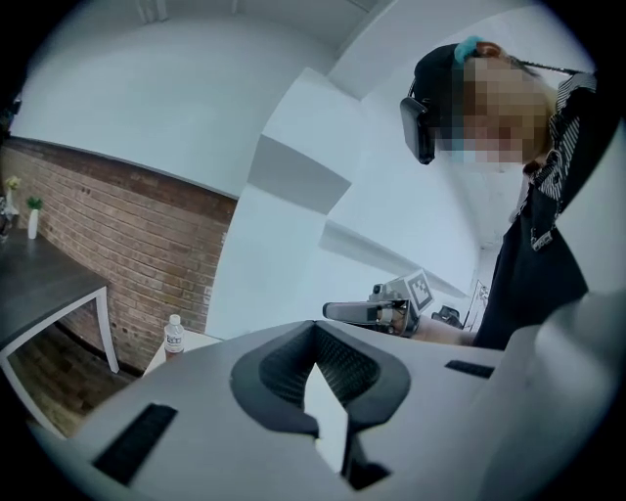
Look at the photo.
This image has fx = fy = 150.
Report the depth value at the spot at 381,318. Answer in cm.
21 cm.
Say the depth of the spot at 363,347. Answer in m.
0.07 m.
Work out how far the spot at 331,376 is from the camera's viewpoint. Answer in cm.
8 cm.
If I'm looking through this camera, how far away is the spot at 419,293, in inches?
9 in.
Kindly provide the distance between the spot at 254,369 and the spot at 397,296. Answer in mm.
256 mm.
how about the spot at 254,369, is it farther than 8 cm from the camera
No.
